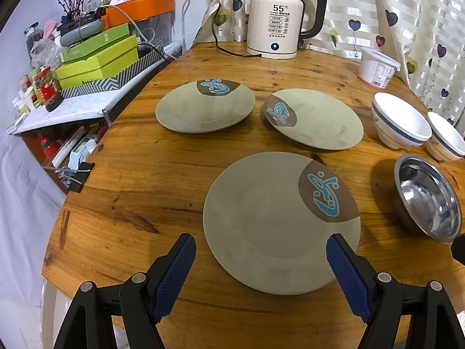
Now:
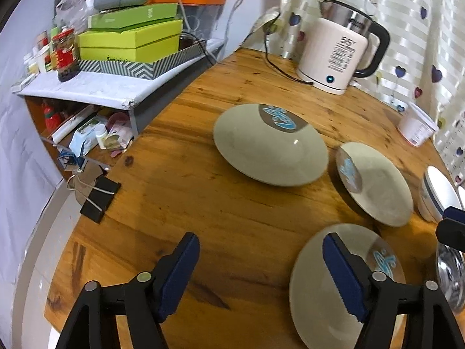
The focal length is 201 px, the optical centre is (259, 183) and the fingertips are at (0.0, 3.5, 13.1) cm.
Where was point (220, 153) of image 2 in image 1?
[160, 123]
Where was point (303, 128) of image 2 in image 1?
[235, 89]
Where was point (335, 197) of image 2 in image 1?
[265, 135]
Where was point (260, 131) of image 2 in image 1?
[196, 100]
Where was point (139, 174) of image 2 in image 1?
[106, 153]
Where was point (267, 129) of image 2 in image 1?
[203, 97]
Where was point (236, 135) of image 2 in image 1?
[175, 108]
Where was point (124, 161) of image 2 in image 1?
[97, 148]
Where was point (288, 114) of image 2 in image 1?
[224, 82]
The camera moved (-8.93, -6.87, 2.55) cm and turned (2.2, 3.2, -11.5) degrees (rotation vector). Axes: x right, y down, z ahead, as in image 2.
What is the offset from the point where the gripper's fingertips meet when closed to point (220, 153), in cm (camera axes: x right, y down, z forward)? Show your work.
Same point in image 1: (160, 123)
Lens distortion: too large to triangulate
Depth by eye ≈ 23.6 cm
Right of the camera = (x - centre x) × depth / focal length = (220 - 259) × 23.6 / 201 = -4.6 cm
Down from the camera = (y - centre y) × depth / focal length = (153 - 183) × 23.6 / 201 = -3.5 cm
From the fingertips = (right, down, depth) - fingertips = (-4.6, -3.5, 23.6) - (0.0, 3.5, 13.1) = (-4.6, -7.0, 10.5) cm
Would the fingertips close on that exact spot? no
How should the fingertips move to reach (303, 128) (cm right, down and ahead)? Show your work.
Same point in image 1: (235, 89)
Lens distortion: small
Without the rotation = (235, 89) rotated by (-2.2, -3.2, 11.5) degrees = (242, 94)
Disparity in x = 242 - 303 = -61 px
Pixels from centre = 242 - 259 = -17 px
Depth = (focal length × move right - pixels from centre × move ahead) / disparity = (201 × (-8.93) - (-17) × 2.55) / (-61) = (-1794.93 - (-43.35)) / (-61) = -1751.58 / (-61) = 28.7 cm
Right of the camera ≈ 6.6 cm
Down from the camera ≈ -8.1 cm
From the fingertips = (right, down, depth) - fingertips = (6.6, -8.1, 28.7) - (0.0, 3.5, 13.1) = (6.6, -11.6, 15.6) cm
Would the fingertips close on that exact spot? no
